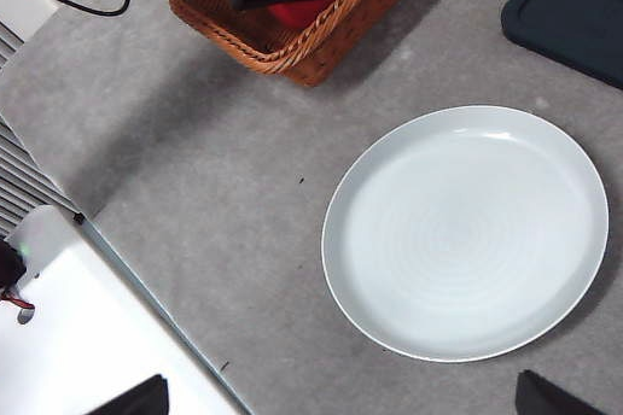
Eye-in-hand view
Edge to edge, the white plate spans 18.5 centimeters.
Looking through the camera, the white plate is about 37.1 centimeters away.
